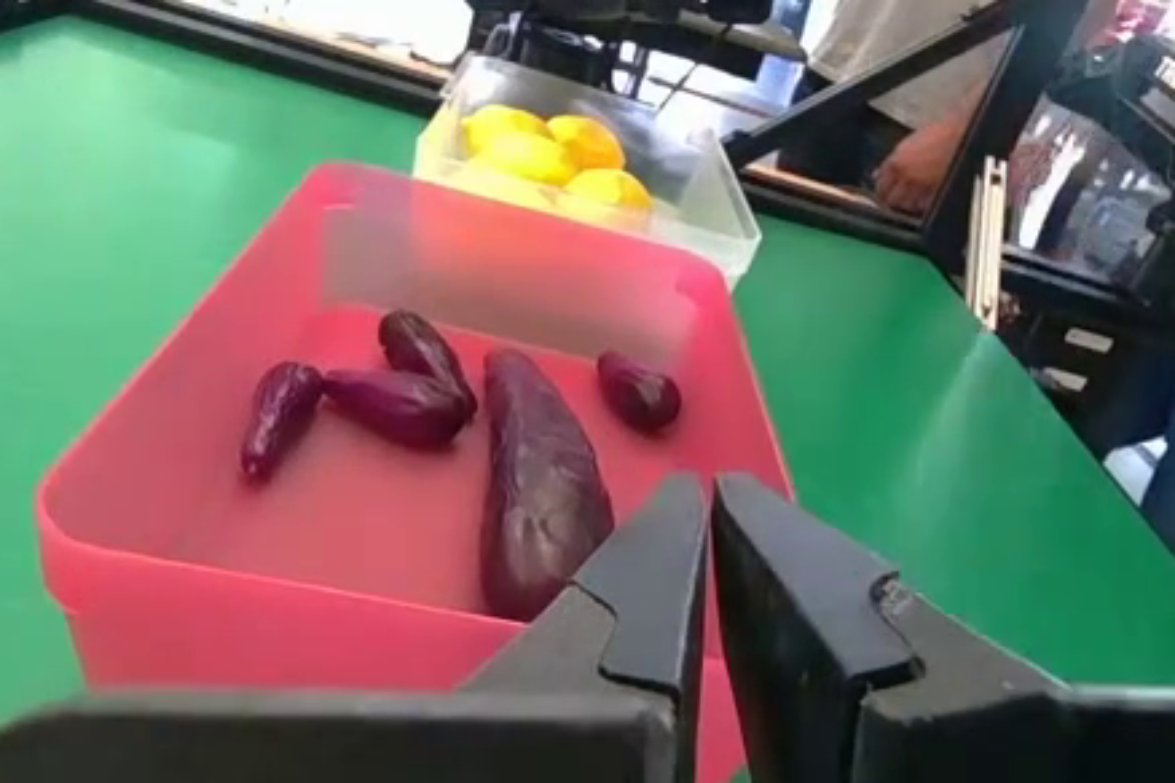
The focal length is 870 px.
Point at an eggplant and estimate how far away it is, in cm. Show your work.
Position in the image: (548, 526)
Edge pixels: (490, 484), (605, 486)
Span in the image = √((605 - 490)² + (486 - 484)²) = 115 px
Real span ≈ 3.8 cm
Depth = focal length · real span / span in the image = 870 · 3.8 / 115 = 28.7 cm
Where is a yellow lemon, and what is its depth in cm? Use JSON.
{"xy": [578, 130], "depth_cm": 60.9}
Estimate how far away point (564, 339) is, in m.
0.431
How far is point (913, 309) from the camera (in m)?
0.641
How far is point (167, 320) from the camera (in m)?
0.362
